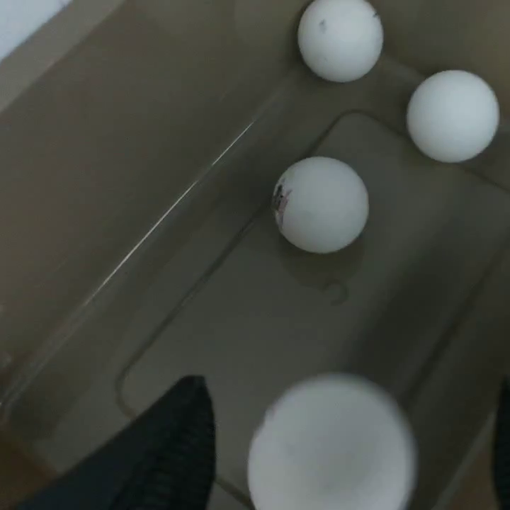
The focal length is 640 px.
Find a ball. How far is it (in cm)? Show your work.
Position in the image: (451, 112)
Edge pixels: (406, 116), (499, 116)
Apparent size = 499 − 406 = 93 px
Physical size ≈ 4.0 cm
Distance from the camera = focal length × physical size ÷ apparent size = 640 × 4.0 ÷ 93 = 27.5 cm
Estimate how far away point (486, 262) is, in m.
0.286
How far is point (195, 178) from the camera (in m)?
0.293
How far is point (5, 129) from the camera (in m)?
0.203
